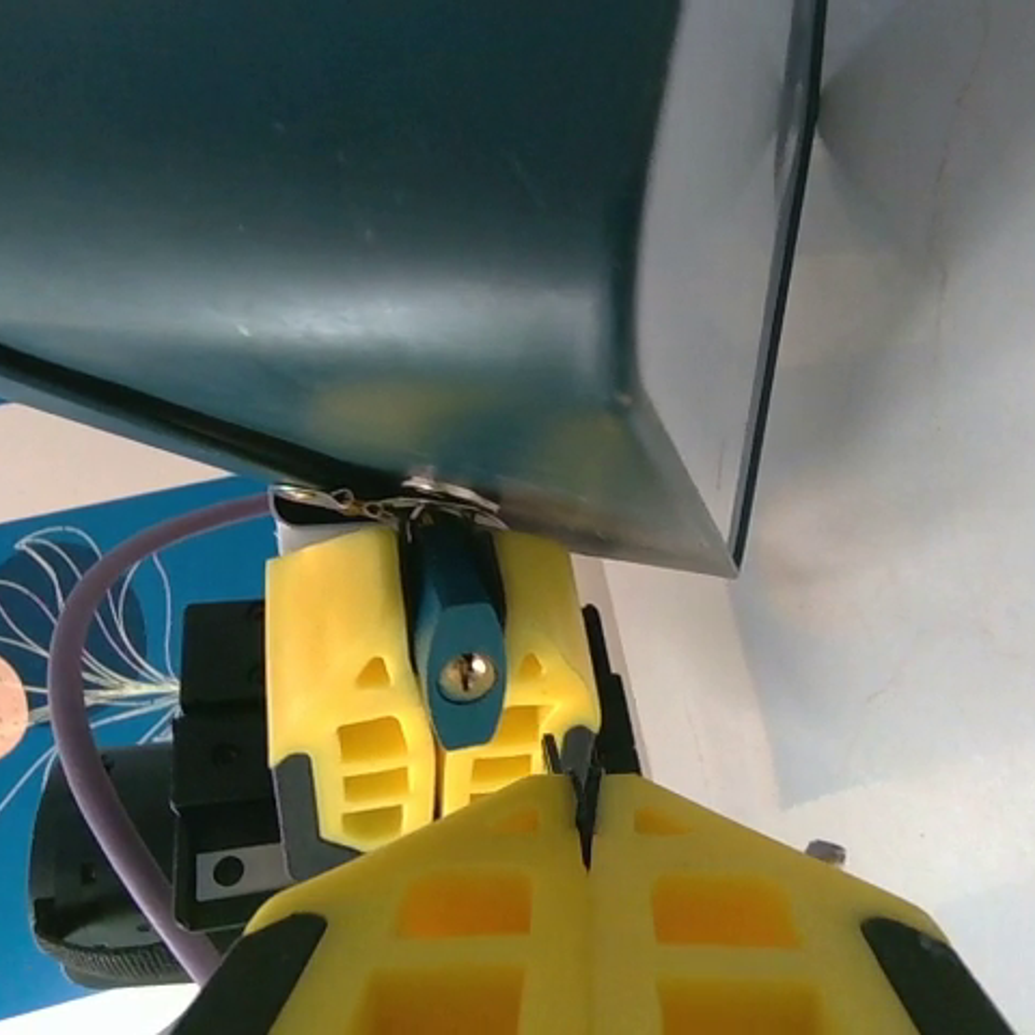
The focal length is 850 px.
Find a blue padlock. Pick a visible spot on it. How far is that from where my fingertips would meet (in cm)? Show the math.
Where the fingertips would meet: at (592, 821), depth ≈ 9.4 cm
Blue padlock: at (460, 643), depth ≈ 11.5 cm
Ahead = object depth - fingertip depth = 11.5 - 9.4 = 2.1 cm
Right of the fingertips ≈ -1.8 cm
Down from the fingertips ≈ -1.7 cm
Straight-line distance = √(ahead² + right² + down²) = √(2.1² + (-1.8)² + (-1.7)²) = 3.2 cm
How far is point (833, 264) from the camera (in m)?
0.222
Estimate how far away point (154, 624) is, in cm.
74.6
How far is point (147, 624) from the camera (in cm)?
74.5
